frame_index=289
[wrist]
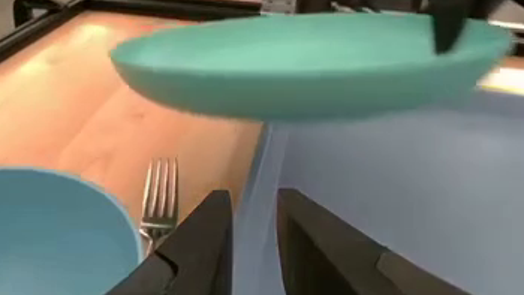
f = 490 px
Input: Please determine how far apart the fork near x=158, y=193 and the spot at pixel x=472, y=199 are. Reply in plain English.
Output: Looks like 25.0 centimeters.
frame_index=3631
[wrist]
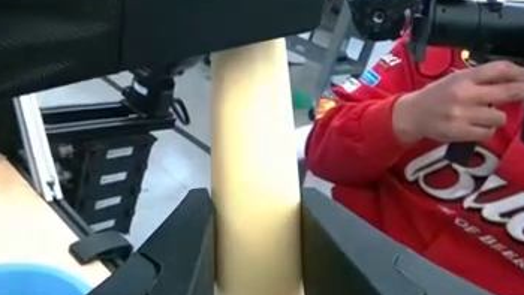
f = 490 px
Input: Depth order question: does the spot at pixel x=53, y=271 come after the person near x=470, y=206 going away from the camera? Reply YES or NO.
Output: NO
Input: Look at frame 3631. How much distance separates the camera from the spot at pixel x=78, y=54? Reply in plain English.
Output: I'd estimate 7.4 centimeters.
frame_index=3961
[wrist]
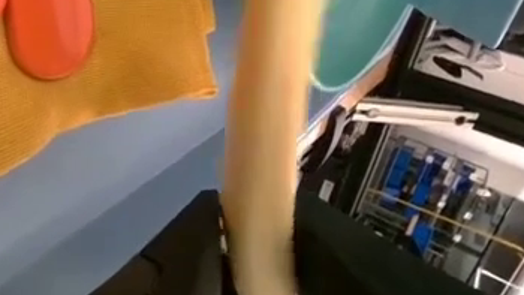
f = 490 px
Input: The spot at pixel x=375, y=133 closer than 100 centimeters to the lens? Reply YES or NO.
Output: YES
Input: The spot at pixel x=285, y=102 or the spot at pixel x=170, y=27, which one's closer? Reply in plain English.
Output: It looks like the spot at pixel x=285, y=102 is nearer.
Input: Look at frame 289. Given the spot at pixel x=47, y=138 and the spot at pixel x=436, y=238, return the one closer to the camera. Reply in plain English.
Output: Pretty sure it's the spot at pixel x=436, y=238.
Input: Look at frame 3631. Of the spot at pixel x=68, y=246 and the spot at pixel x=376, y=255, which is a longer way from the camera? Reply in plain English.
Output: The spot at pixel x=68, y=246 sits farther back.
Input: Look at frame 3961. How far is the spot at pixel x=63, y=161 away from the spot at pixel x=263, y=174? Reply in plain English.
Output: They're about 5.7 centimeters apart.
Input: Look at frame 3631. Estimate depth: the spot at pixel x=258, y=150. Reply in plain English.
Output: I'd estimate 9.9 centimeters.
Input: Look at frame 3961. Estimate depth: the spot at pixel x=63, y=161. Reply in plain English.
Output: Depth: 11.8 centimeters.
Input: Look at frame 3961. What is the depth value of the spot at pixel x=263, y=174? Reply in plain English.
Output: Around 9.0 centimeters.
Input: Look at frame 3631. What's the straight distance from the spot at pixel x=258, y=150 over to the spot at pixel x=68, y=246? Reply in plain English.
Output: Straight line: 39.9 centimeters.
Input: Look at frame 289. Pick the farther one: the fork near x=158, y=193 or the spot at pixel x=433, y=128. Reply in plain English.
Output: Looks like the spot at pixel x=433, y=128.
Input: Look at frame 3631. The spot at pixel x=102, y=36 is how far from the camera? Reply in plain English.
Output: Roughly 7.5 centimeters from the viewpoint.
